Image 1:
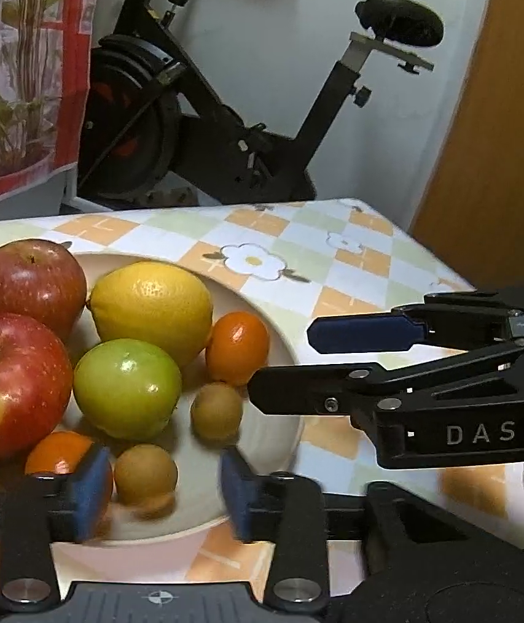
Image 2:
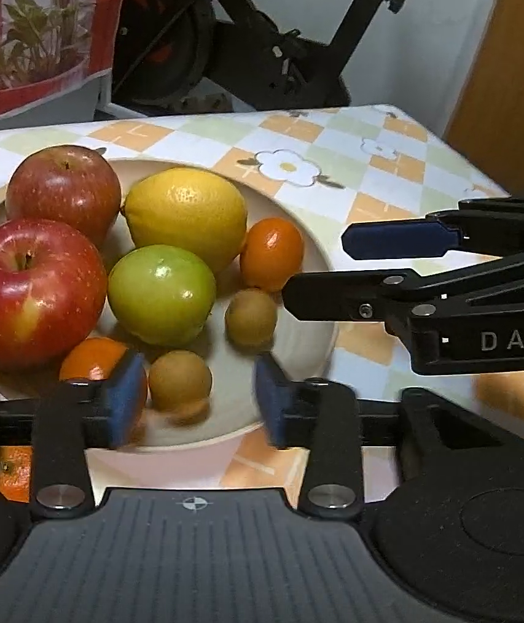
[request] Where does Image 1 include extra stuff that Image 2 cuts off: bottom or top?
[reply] top
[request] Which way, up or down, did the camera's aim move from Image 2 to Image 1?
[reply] up
